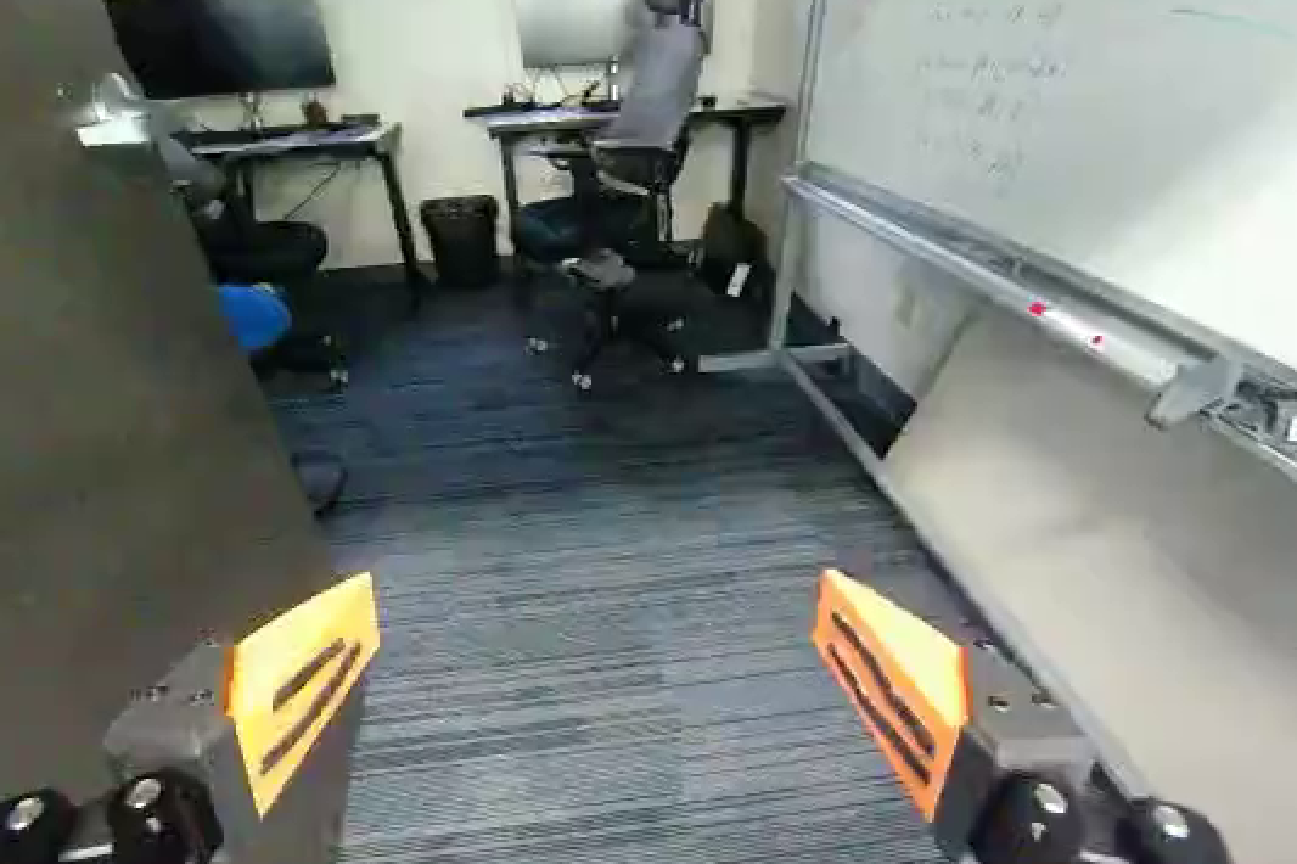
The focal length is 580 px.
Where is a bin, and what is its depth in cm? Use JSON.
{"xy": [461, 239], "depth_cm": 281.7}
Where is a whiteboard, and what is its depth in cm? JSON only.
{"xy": [1101, 69], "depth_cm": 76.3}
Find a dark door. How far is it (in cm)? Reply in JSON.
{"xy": [6, 458], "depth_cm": 40.2}
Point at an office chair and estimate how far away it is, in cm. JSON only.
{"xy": [638, 118], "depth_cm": 189.9}
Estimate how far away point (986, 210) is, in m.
1.004
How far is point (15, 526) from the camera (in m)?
0.402
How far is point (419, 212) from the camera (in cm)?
278.8
